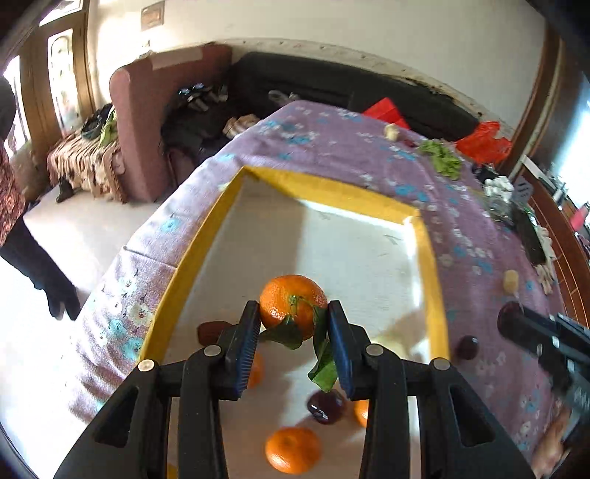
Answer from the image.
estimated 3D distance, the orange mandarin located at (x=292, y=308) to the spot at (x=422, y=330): 16.5 centimetres.
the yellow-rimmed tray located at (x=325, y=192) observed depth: 26.9 centimetres.
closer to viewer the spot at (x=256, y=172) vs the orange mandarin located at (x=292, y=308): The orange mandarin located at (x=292, y=308).
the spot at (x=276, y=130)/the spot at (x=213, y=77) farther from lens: The spot at (x=213, y=77).
